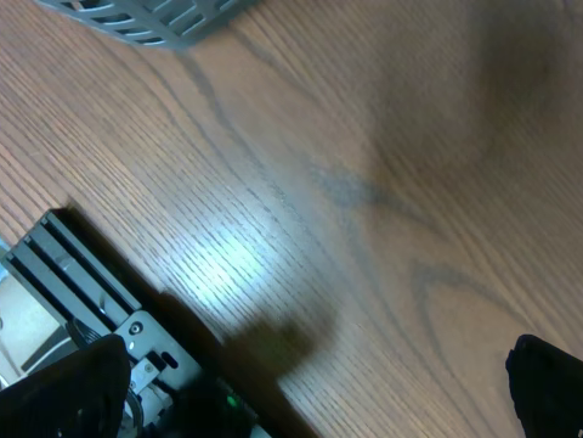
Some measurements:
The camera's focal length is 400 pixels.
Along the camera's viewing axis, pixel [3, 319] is 14 inches out.
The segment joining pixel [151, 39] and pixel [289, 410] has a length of 12 inches.
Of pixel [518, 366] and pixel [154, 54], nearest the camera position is pixel [518, 366].
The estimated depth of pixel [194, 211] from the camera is 13 inches.
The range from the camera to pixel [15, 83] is 13 inches.
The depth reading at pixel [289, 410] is 13 inches.
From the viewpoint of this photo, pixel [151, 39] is 12 inches away.
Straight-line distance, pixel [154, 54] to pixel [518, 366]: 13 inches.
